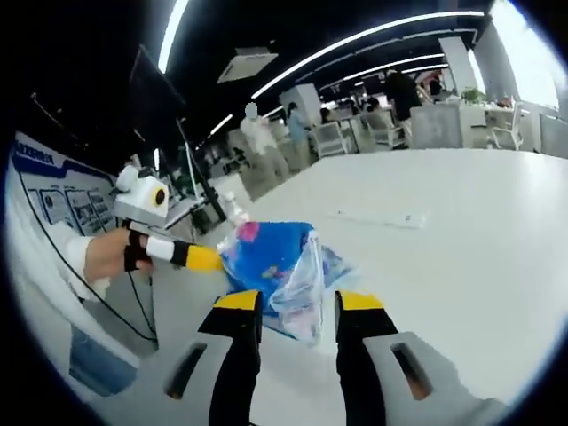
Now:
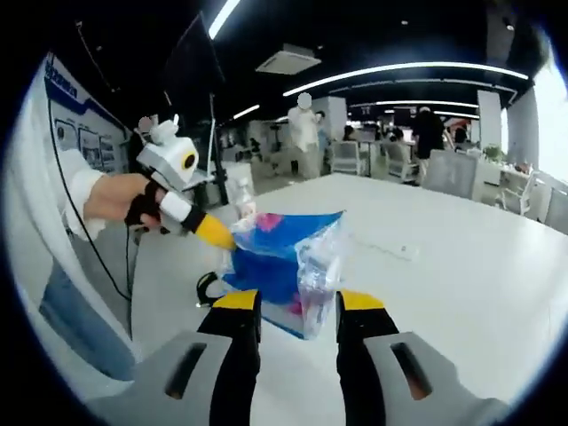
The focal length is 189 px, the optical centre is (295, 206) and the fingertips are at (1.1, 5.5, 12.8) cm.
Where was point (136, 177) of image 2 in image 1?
[118, 232]
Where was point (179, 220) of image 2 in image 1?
[168, 259]
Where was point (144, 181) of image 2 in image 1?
[125, 233]
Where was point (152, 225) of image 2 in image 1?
[148, 269]
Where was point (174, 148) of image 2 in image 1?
[141, 191]
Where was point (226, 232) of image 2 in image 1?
[215, 256]
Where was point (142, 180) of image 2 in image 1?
[124, 233]
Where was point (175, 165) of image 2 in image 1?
[148, 207]
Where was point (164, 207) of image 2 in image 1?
[150, 252]
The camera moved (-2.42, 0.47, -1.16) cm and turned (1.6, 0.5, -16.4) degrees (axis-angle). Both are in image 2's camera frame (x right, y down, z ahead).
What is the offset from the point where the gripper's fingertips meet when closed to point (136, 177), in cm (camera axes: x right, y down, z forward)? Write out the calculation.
Match in image 1: (118, 232)
Lens distortion: too large to triangulate
Depth ~ 16.4 cm
Right of the camera ~ -19.2 cm
Down from the camera ~ -3.5 cm
Offset = (right, down, depth) - fingertips = (-19.2, -3.5, 16.4) - (1.1, 5.5, 12.8) = (-20.3, -9.0, 3.6) cm
Between the fingers? no
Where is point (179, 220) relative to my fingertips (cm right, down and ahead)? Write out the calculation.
Match in image 1: (168, 259)
Lens distortion: too large to triangulate
Depth ~ 17.0 cm
Right of the camera ~ -12.1 cm
Down from the camera ~ 1.4 cm
Offset = (right, down, depth) - fingertips = (-12.1, 1.4, 17.0) - (1.1, 5.5, 12.8) = (-13.2, -4.1, 4.2) cm
Between the fingers? no
